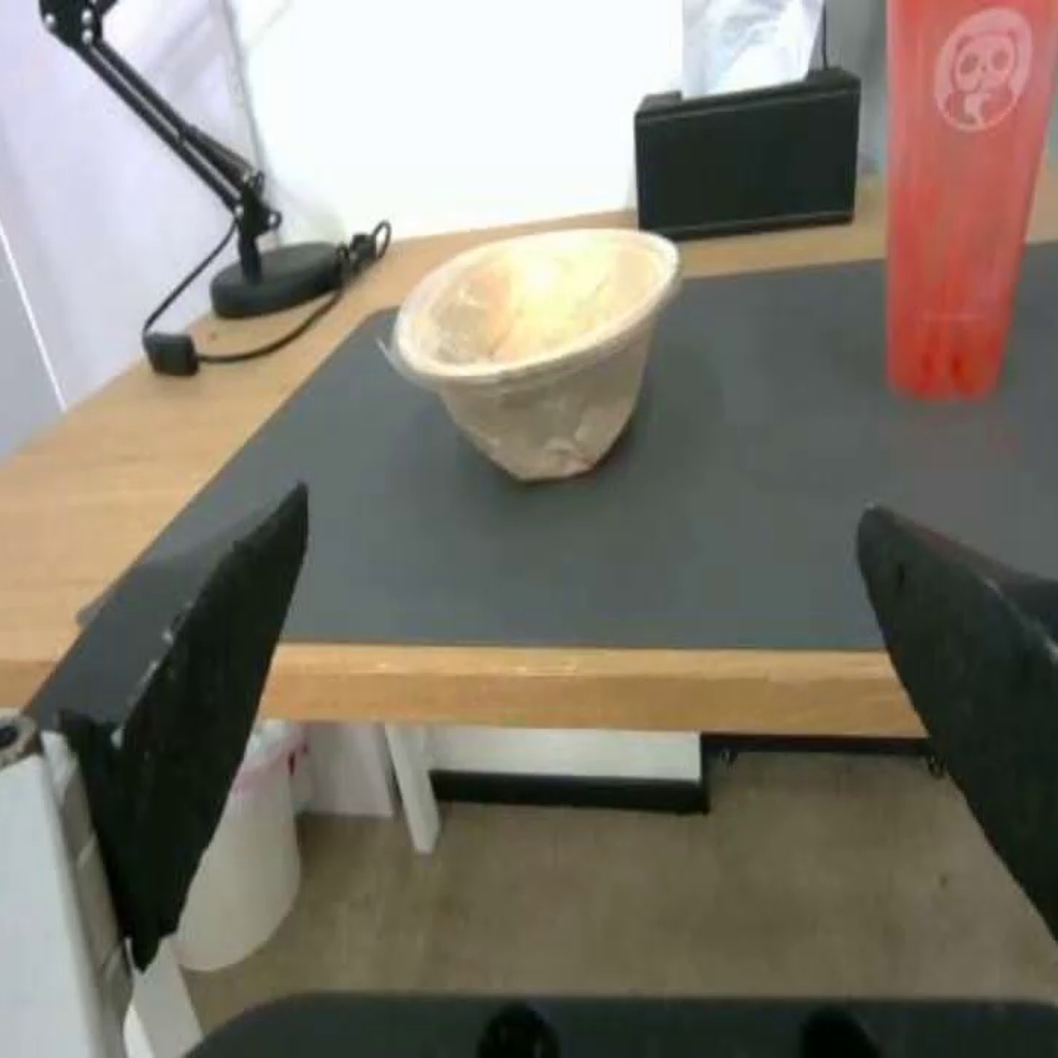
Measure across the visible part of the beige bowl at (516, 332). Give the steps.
True size ≈ 13.4 cm
Endpoints: (411, 296), (641, 375)
Size in pixels = √((641 − 411)² + (375 − 296)²) = 243 px
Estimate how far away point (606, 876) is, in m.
1.12
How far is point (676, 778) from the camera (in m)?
1.17
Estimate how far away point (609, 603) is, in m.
0.30
